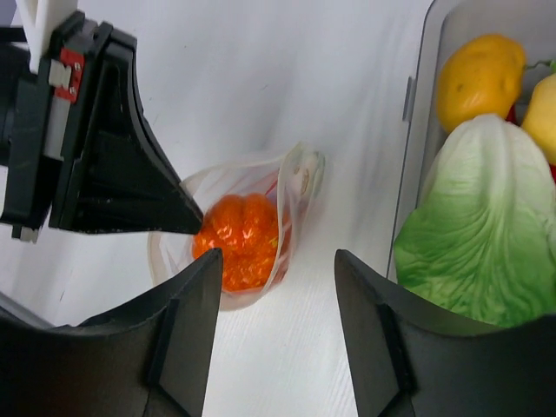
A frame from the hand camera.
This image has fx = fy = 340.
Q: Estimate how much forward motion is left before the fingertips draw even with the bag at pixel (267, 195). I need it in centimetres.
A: 8.8 cm ahead.
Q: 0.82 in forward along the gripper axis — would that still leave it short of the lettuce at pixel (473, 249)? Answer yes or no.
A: yes
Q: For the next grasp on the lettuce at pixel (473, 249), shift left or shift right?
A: Right, I think.
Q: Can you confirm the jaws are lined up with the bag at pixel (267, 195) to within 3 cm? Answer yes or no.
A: no
